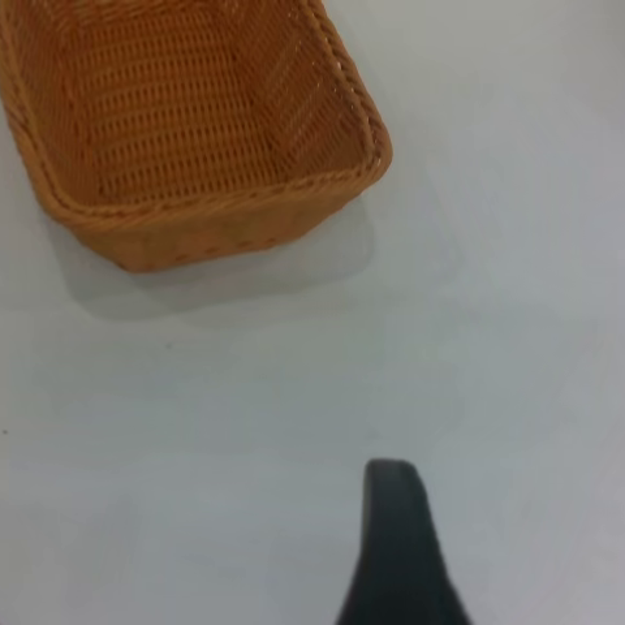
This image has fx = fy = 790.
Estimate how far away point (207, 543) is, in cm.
41.8
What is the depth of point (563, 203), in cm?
55.2
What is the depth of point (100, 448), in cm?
44.1
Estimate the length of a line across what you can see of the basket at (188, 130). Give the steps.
Actual span ≈ 20.6 cm
Edge pixels: (14, 136), (387, 136)
Span in the image = 387 - 14 = 373 px
